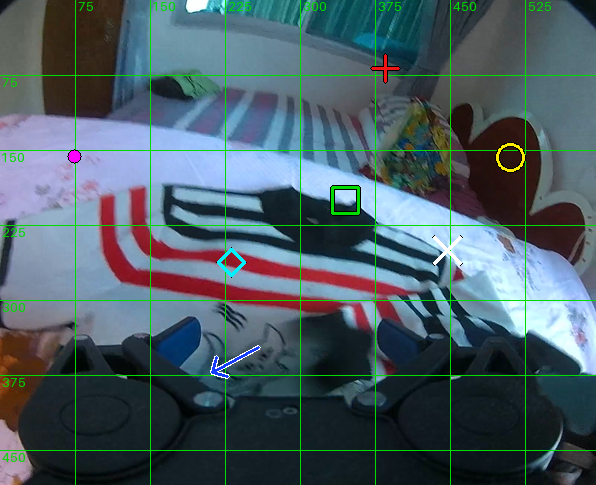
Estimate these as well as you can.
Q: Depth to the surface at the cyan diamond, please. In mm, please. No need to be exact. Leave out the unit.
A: 279
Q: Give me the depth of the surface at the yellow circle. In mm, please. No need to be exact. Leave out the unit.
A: 1061
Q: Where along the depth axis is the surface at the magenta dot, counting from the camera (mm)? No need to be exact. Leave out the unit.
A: 330
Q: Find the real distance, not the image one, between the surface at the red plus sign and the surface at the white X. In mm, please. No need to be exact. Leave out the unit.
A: 1682
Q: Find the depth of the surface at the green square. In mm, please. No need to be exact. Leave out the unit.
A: 425
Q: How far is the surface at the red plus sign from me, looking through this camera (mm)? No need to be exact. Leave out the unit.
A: 1485
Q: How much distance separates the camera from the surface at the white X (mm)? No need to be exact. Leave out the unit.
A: 424
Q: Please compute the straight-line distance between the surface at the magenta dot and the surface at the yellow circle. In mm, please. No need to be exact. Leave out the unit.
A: 1730
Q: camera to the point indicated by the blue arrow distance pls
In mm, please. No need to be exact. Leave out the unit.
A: 201
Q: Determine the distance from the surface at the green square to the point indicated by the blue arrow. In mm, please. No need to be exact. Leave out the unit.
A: 323
